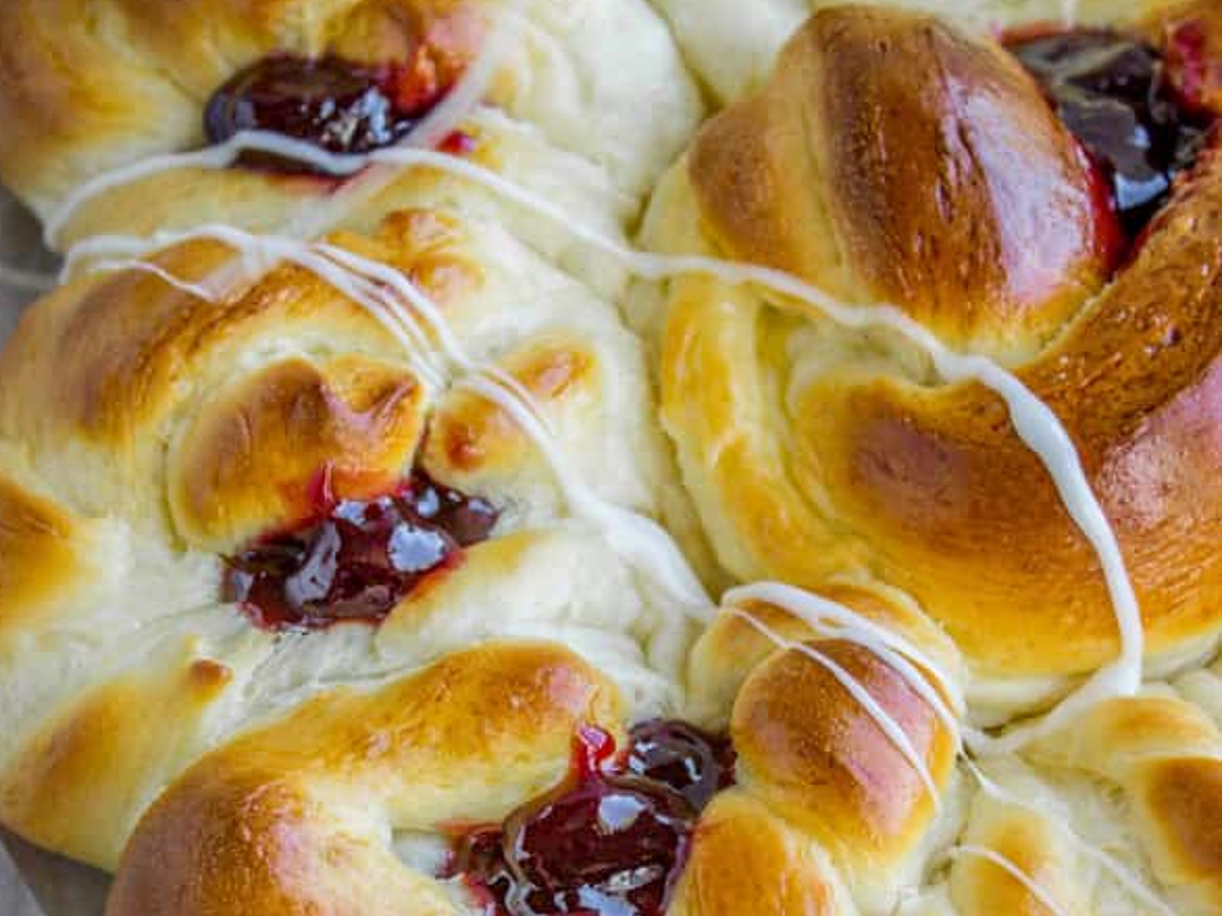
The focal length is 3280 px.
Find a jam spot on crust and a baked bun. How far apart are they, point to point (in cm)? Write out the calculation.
Jam spot on crust: at (600, 833), depth ≈ 32.6 cm
Baked bun: at (267, 504), depth ≈ 34.6 cm
Offset across the image ≈ 4.8 cm
Depth offset = 34.6 − 32.6 = 2.0 cm
Straight-line distance = √(offset across the image² + depth offset²) = √(4.8² + 2.0²) = 5.2 cm
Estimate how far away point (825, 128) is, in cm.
35.0
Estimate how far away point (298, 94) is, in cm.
37.6
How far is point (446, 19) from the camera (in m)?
0.37
